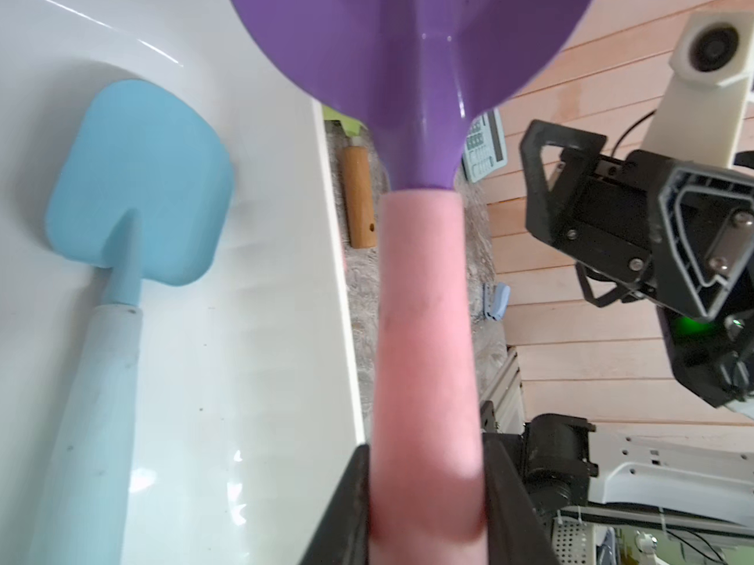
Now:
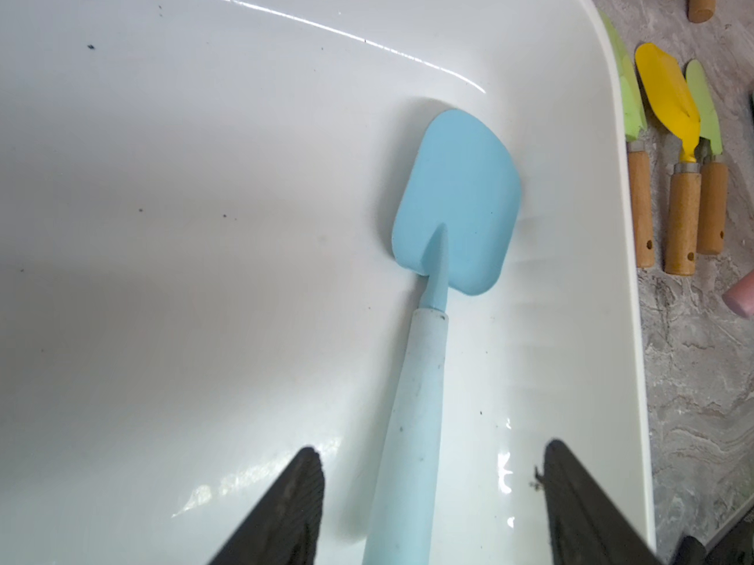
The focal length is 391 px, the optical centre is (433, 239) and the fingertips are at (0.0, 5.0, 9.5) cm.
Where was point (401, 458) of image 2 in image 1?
[71, 479]
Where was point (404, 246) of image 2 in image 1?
[68, 235]
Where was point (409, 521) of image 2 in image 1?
[89, 546]
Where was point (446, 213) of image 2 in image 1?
[134, 197]
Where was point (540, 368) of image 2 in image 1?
[264, 350]
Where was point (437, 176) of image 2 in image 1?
[117, 154]
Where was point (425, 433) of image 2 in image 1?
[107, 442]
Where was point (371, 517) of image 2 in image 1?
[30, 562]
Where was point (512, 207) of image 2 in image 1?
[223, 191]
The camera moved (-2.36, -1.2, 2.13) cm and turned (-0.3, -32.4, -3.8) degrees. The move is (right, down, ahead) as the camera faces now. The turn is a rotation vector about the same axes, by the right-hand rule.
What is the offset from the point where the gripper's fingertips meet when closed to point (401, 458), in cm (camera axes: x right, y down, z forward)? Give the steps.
Match in image 1: (71, 479)
Lens distortion: small
Without the rotation = (71, 479) rotated by (0.3, 32.4, 3.8) degrees = (352, 403)
Parallax in y = 403 − 458 = -55 px
Pixels from centre = 403 − 239 = 164 px
Depth = (focal length × move down − pixels from centre × move ahead) ÷ parallax = (391 × (-1.2) − 164 × 2.13) ÷ (-55) = (-469.2 − 349.32) ÷ (-55) = -818.52 ÷ (-55) = 14.9 cm
Right of the camera ≈ -1.2 cm
Down from the camera ≈ 7.8 cm
From the fingertips = (right, down, depth) − fingertips = (-1.2, 7.8, 14.9) − (0.0, 5.0, 9.5) = (-1.2, 2.8, 5.4) cm
Between the fingers? no
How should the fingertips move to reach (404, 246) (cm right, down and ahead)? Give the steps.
Match in image 1: (68, 235)
Lens distortion: small
Without the rotation = (68, 235) rotated by (0.3, 32.4, 3.8) degrees = (360, 222)
Parallax in x = 360 − 404 = -44 px
Pixels from centre = 360 − 433 = -73 px
Depth = (focal length × move right − pixels from centre × move ahead) ÷ parallax = (391 × (-2.36) − (-73) × 2.13) ÷ (-44) = (-922.76 − (-155.49)) ÷ (-44) = -767.27 ÷ (-44) = 17.4 cm
Right of the camera = (x − centre x) × depth ÷ focal length = (404 − 433) × 17.4 ÷ 391 = -1.3 cm
Down from the camera = (y − centre y) × depth ÷ focal length = (246 − 239) × 17.4 ÷ 391 = 0.3 cm
From the fingertips = (right, down, depth) − fingertips = (-1.3, 0.3, 17.4) − (0.0, 5.0, 9.5) = (-1.3, -4.7, 7.9) cm
Between the fingers? no
